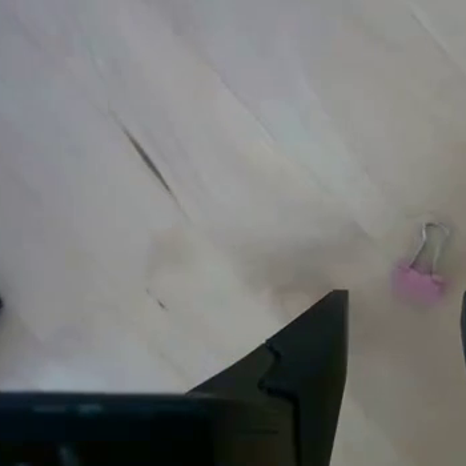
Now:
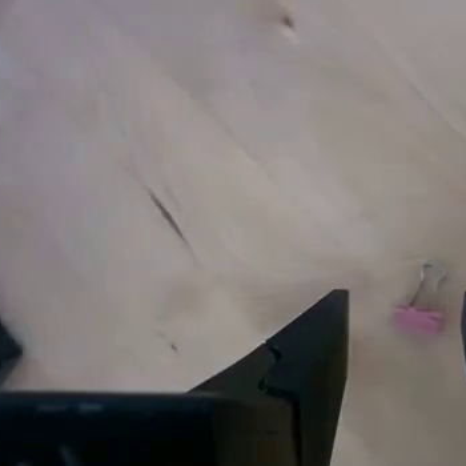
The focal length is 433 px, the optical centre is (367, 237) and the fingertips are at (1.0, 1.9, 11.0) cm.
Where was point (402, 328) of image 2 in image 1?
[403, 291]
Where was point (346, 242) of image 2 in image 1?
[344, 199]
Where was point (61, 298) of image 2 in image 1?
[39, 249]
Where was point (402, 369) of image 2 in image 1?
[402, 334]
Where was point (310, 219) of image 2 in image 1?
[306, 172]
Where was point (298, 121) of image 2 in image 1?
[294, 64]
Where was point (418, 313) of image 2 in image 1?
[420, 276]
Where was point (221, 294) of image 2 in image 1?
[211, 252]
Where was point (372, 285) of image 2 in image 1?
[371, 245]
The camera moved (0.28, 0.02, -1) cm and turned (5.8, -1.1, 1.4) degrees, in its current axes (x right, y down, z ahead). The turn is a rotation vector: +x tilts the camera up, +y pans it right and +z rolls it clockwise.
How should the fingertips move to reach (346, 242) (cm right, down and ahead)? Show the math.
Match in image 1: (344, 199)
Lens distortion: small
With the camera's turn undone = (344, 199) rotated by (-5.8, 1.1, -1.4) degrees = (352, 243)
Disparity in x = 352 − 346 = 6 px, too small to triangulate
Estimated depth ≈ 15.9 cm
Right of the camera = (x − centre x) × depth / focal length = (346 − 367) × 15.9 / 433 = -0.8 cm
Down from the camera = (y − centre y) × depth / focal length = (242 − 237) × 15.9 / 433 = 0.2 cm
From the fingertips = (right, down, depth) − fingertips = (-0.8, 0.2, 15.9) − (1.0, 1.9, 11.0) = (-1.8, -1.7, 4.9) cm
Between the fingers? no
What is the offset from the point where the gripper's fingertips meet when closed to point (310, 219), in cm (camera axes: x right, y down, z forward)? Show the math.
Match in image 1: (306, 172)
Lens distortion: small
With the camera's turn undone = (306, 172) rotated by (-5.8, 1.1, -1.4) degrees = (314, 218)
Disparity in x = 314 − 310 = 4 px, too small to triangulate
Estimated depth ≈ 16.3 cm
Right of the camera = (x − centre x) × depth / focal length = (310 − 367) × 16.3 / 433 = -2.1 cm
Down from the camera = (y − centre y) × depth / focal length = (219 − 237) × 16.3 / 433 = -0.7 cm
From the fingertips = (right, down, depth) − fingertips = (-2.1, -0.7, 16.3) − (1.0, 1.9, 11.0) = (-3.1, -2.6, 5.3) cm
Between the fingers? no
